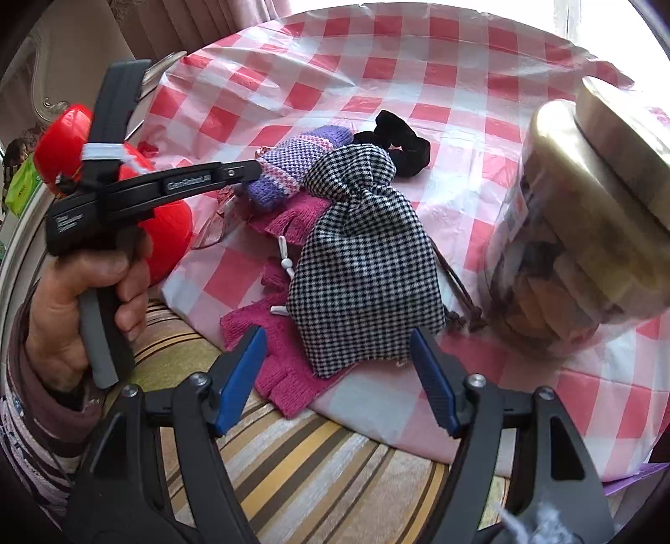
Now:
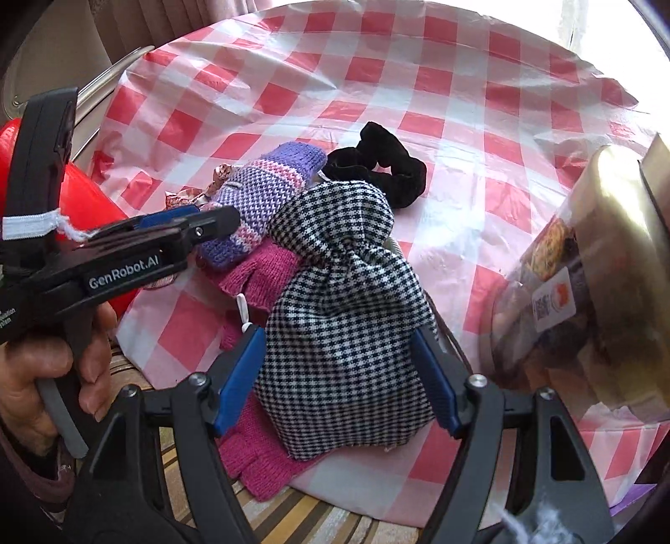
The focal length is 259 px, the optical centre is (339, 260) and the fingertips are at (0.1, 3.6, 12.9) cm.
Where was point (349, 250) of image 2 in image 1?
[362, 188]
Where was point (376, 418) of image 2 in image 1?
[387, 327]
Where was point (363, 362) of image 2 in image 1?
[375, 271]
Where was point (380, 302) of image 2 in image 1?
[388, 225]
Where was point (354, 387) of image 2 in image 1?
[368, 292]
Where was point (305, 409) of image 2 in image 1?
[329, 315]
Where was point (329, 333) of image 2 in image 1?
[349, 247]
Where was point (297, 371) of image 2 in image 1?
[324, 282]
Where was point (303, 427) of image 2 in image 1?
[327, 337]
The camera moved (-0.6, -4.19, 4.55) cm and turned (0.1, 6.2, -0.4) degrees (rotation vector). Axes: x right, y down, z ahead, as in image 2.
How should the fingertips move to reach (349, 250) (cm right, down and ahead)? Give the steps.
Match in image 1: (362, 188)
Lens distortion: small
Without the rotation = (362, 188) rotated by (-0.1, -6.2, 0.4) degrees = (334, 189)
Parallax in y = 189 - 250 = -61 px
Pixels from centre = 189 - 260 = -71 px
Depth = (focal length * move down - pixels from centre * move ahead) / parallax = (259 * (-4.19) - (-71) * 4.55) / (-61) = (-1085.21 - (-323.05)) / (-61) = -762.16 / (-61) = 12.5 cm
Right of the camera = (x - centre x) * depth / focal length = (349 - 339) * 12.5 / 259 = 0.5 cm
Down from the camera = (y - centre y) * depth / focal length = (250 - 260) * 12.5 / 259 = -0.5 cm
From the fingertips = (right, down, depth) - fingertips = (0.5, -0.5, 12.5) - (0.1, 3.6, 12.9) = (0.4, -4.1, -0.4) cm
Would the fingertips close on that exact spot? no
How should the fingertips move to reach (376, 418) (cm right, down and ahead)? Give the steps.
Match in image 1: (387, 327)
Lens distortion: too large to triangulate
Estimated depth ≈ 12.0 cm
Right of the camera ≈ 2.0 cm
Down from the camera ≈ 8.6 cm
From the fingertips = (right, down, depth) - fingertips = (2.0, 8.6, 12.0) - (0.1, 3.6, 12.9) = (1.9, 5.0, -0.9) cm
Would the fingertips close on that exact spot? no
